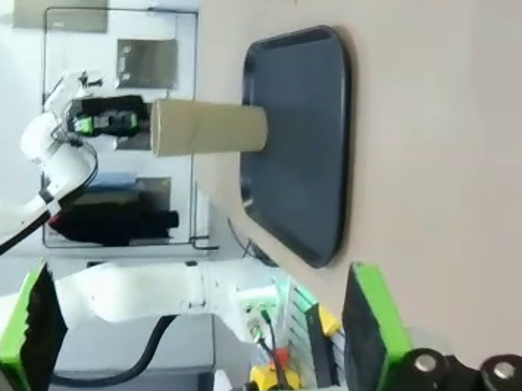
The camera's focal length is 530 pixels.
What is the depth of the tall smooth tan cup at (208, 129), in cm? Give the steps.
Actual span ≈ 6.7 cm
Edges: (208, 103), (208, 152)
Span in the image = 152 - 103 = 49 px
Distance = focal length × actual span / span in the image = 530 × 6.7 / 49 = 72.5 cm
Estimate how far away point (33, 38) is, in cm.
421.7
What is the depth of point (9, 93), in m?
4.175
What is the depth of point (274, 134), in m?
0.723
